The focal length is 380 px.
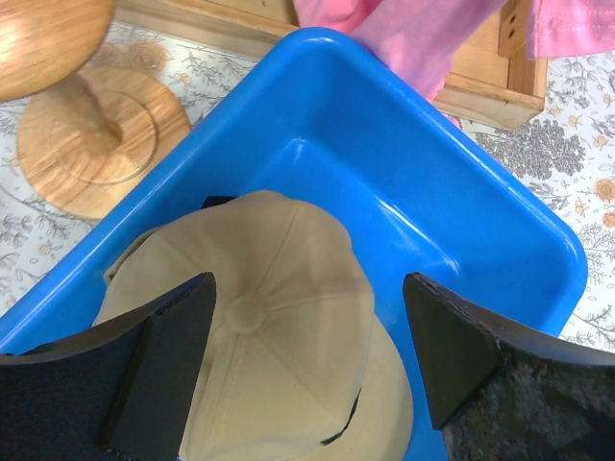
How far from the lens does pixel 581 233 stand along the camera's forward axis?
45.5 cm

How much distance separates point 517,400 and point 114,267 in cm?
25.4

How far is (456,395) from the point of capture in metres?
0.097

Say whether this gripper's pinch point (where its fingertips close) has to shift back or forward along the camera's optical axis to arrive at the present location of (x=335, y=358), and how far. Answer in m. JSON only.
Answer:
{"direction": "forward", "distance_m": 0.045}

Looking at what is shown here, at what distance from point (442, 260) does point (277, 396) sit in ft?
0.941

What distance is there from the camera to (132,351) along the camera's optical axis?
0.083m

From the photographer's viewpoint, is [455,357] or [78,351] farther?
[455,357]

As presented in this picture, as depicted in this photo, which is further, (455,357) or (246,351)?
(246,351)

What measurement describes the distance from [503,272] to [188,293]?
0.332 meters

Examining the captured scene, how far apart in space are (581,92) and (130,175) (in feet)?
1.848

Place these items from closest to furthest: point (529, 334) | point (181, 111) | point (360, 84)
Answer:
point (529, 334) < point (360, 84) < point (181, 111)

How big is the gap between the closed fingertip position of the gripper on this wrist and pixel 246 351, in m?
0.048

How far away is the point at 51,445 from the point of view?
0.203 feet

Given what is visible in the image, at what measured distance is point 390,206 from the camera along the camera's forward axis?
408 mm

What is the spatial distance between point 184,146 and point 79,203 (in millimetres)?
148

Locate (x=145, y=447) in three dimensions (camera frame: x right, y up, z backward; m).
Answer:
(-0.040, -0.051, -0.089)

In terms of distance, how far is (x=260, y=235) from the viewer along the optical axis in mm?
205

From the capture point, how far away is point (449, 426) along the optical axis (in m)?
0.103

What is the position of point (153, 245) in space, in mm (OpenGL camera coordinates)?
(-88, -6, -209)

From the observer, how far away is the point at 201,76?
40.1cm

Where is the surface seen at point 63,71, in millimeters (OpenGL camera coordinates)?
(-113, 75, -170)

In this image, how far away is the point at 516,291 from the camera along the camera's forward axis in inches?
13.22

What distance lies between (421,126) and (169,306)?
25.9cm

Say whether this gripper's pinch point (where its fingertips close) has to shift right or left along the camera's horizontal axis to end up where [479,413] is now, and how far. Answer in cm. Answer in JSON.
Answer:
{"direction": "right", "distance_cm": 3.9}

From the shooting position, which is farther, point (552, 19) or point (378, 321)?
point (378, 321)

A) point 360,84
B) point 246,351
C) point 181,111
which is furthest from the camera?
point 181,111

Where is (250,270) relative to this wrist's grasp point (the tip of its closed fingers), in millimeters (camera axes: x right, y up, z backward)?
(-30, 1, -39)
